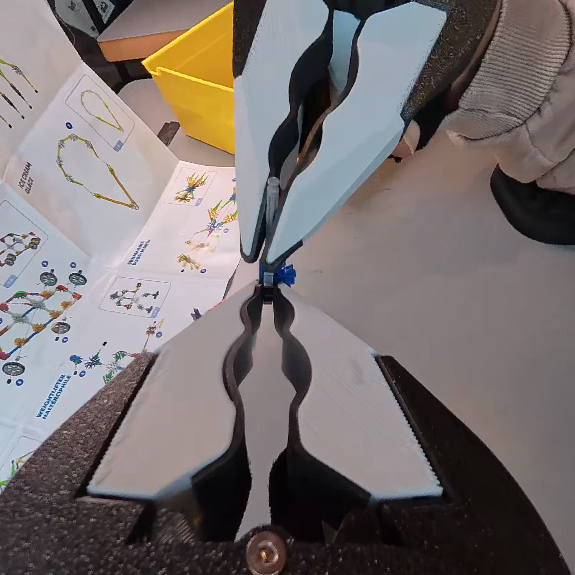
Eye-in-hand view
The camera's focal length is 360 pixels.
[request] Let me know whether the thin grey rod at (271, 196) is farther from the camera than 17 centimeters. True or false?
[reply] False
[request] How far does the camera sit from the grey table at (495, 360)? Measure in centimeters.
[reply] 28.5
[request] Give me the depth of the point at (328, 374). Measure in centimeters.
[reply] 8.9
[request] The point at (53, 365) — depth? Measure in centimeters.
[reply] 34.9
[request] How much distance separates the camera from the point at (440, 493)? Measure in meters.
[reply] 0.062
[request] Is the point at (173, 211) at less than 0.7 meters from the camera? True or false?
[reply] True
